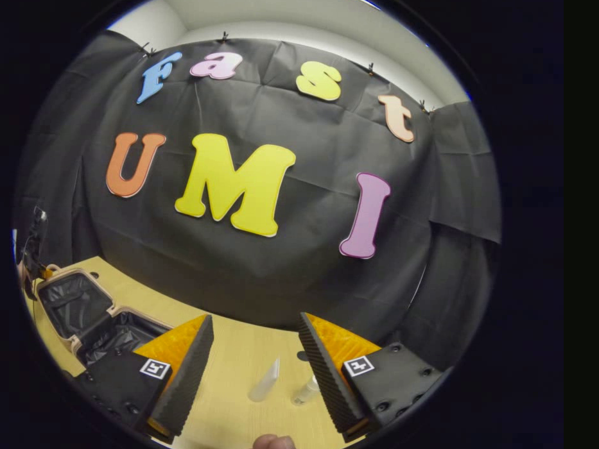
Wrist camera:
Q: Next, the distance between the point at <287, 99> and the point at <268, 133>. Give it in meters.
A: 0.190 m or so.
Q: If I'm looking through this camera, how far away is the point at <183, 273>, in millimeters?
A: 681 mm from the camera.
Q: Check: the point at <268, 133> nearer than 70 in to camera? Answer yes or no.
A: yes
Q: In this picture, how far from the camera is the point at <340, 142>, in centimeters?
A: 70.9 cm.
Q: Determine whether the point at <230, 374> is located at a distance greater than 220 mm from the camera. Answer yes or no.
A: yes
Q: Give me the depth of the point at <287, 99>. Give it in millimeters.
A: 680 mm from the camera.
